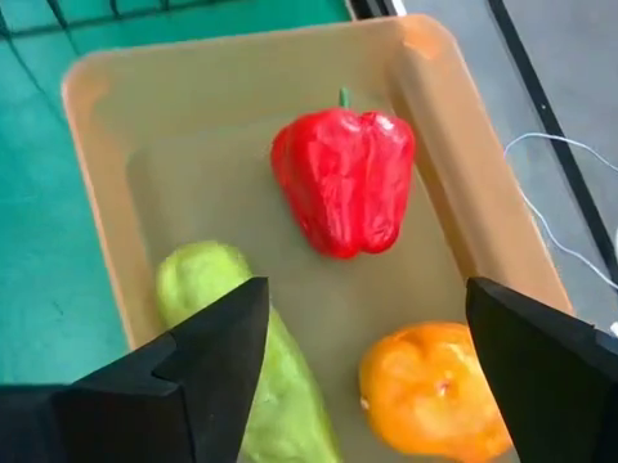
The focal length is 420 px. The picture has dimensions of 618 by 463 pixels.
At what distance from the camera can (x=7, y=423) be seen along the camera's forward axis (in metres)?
0.038

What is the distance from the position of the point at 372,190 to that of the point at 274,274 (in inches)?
2.92

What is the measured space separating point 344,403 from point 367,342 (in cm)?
3.4

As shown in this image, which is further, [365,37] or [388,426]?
[365,37]

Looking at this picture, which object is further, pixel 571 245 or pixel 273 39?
pixel 571 245

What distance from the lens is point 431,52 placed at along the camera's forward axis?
226 millimetres

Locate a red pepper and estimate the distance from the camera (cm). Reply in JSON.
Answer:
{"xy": [344, 180], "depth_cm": 19.0}

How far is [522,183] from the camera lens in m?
1.325

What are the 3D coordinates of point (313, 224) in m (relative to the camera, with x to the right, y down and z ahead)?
(0.003, -0.004, 0.208)

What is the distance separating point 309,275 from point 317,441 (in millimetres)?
86

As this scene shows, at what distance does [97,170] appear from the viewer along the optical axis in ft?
0.576

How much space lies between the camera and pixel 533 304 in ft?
0.284

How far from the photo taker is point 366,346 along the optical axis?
0.232 metres

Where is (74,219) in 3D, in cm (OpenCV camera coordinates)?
(-11.8, -0.6, 21.9)

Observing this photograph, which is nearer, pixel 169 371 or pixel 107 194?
pixel 169 371

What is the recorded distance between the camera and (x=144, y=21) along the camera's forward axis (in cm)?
25.4

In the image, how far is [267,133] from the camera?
25.0cm

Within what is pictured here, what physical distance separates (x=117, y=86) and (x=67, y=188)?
69 mm
